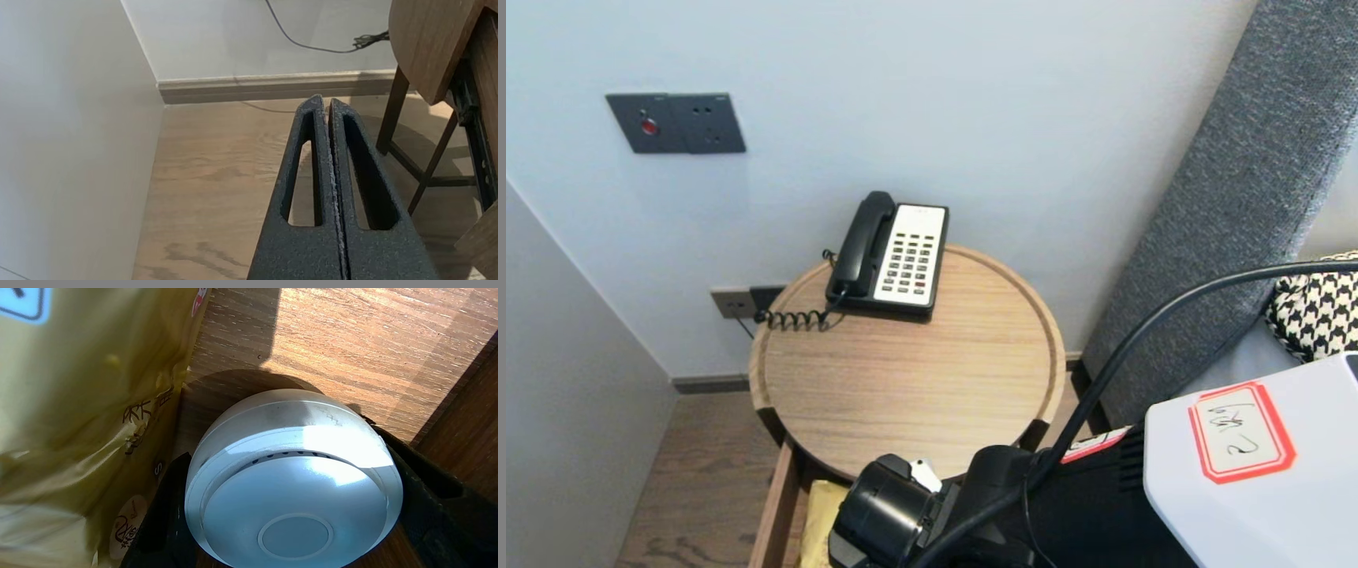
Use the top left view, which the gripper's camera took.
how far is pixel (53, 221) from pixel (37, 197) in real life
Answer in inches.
Straight line: 1.8in.
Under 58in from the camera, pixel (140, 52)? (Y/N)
Y
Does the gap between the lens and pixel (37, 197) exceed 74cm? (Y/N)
N
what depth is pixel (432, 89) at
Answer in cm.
The camera is 38.6cm from pixel (432, 89).
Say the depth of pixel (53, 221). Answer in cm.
The camera is 52.6cm from pixel (53, 221).
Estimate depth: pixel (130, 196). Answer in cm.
That's 74.4cm.
